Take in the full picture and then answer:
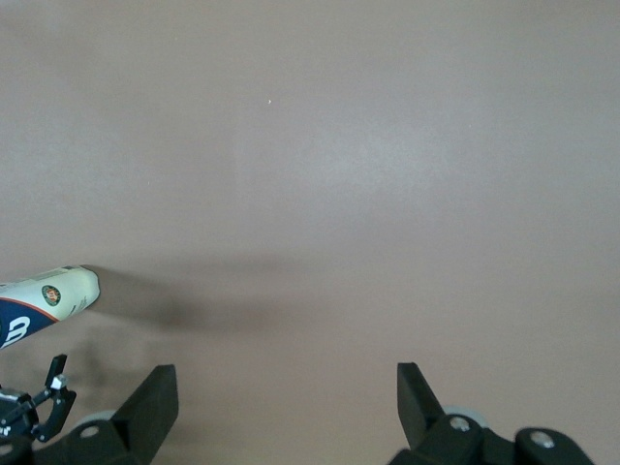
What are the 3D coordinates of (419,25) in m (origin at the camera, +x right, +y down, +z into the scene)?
(0.162, -0.314, 0.560)

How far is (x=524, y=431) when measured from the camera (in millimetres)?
99

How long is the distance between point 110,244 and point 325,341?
14.77 inches

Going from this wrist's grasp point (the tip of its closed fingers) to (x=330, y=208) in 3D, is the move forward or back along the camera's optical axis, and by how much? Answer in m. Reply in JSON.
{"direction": "forward", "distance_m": 0.421}

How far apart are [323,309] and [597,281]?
44.2 cm

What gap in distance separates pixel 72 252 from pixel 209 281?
22.3 centimetres

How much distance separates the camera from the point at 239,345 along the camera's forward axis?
0.60 metres

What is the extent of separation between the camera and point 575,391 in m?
0.61

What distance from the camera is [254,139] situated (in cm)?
57.6

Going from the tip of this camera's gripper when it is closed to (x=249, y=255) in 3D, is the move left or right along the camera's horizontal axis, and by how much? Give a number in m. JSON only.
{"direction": "left", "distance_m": 0.088}

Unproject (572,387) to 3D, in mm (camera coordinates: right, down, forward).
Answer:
(428, 252, 611)

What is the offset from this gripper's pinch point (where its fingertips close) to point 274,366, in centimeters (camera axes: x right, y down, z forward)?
(-5.0, 15.6, 44.4)

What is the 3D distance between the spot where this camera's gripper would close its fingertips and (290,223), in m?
0.43

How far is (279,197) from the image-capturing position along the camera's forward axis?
1.915 feet

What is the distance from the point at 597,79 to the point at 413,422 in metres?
0.67

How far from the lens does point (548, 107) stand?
0.57m

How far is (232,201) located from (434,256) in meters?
0.33

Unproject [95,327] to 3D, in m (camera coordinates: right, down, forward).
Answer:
(-0.351, 0.152, 0.602)

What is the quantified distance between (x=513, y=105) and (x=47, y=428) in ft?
2.60

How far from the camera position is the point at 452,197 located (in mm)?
584

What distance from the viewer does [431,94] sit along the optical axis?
1.869 ft

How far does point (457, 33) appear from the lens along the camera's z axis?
0.56 meters

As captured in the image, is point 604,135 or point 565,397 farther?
point 565,397

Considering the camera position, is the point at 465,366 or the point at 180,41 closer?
the point at 180,41
